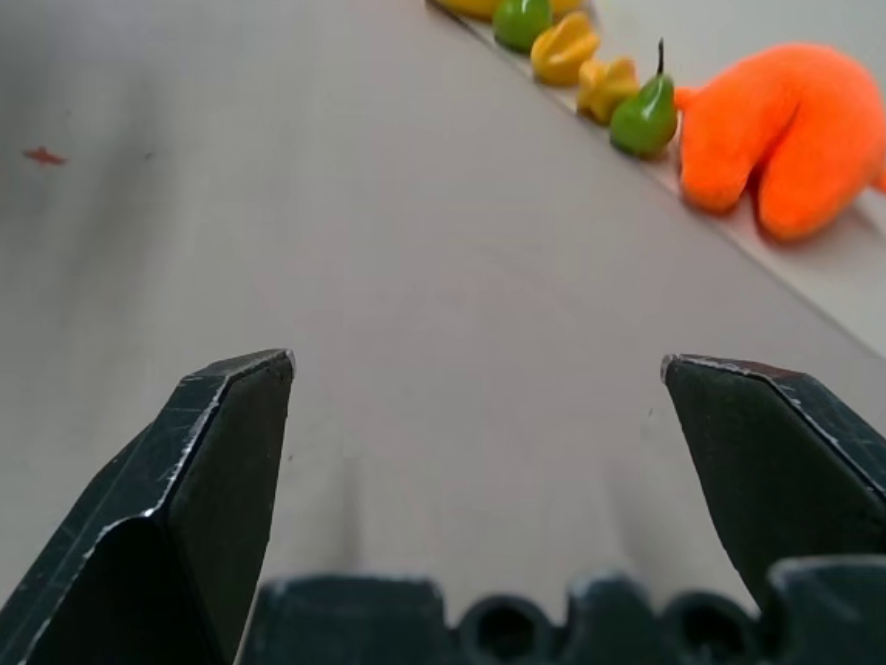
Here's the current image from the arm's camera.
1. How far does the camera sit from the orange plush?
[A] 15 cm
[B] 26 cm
[B]
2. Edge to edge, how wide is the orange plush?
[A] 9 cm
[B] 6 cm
[A]
